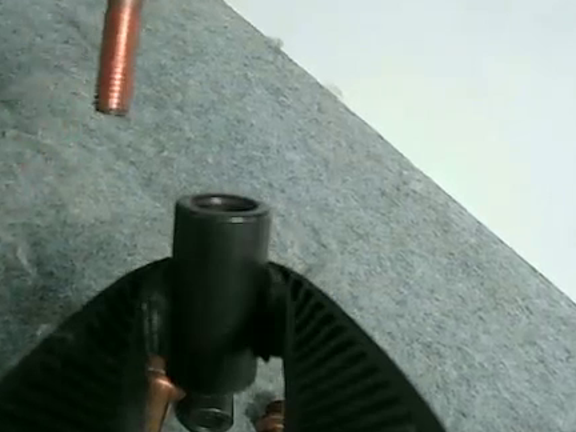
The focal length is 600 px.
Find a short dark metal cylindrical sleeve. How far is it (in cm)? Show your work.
Position in the image: (222, 232)
Endpoints: (212, 394), (221, 194)
Apparent size = sqrt((221 - 212)^2 + (394 - 194)^2) = 200 px
Real size: about 4.2 cm
Distance = focal length * real size / apparent size = 600 * 4.2 / 200 = 12.6 cm
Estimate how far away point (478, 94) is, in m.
0.428
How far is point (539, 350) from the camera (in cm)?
36.5
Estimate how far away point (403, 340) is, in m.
0.309
